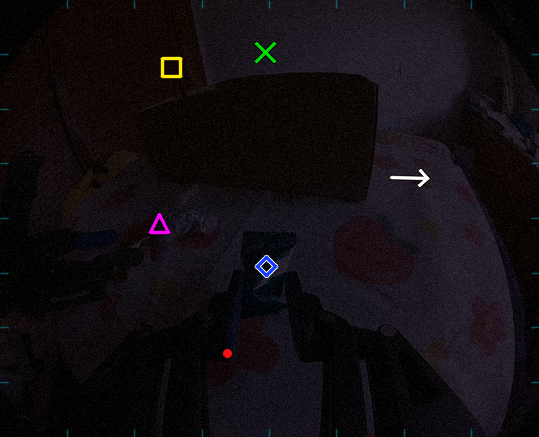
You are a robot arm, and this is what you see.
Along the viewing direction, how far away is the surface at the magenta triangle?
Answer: about 19.6 cm
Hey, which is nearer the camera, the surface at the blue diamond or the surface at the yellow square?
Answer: the surface at the blue diamond
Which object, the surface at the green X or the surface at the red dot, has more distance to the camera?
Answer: the surface at the green X
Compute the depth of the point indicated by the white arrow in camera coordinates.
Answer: about 21.9 cm
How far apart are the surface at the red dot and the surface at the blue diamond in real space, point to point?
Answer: about 5.6 cm
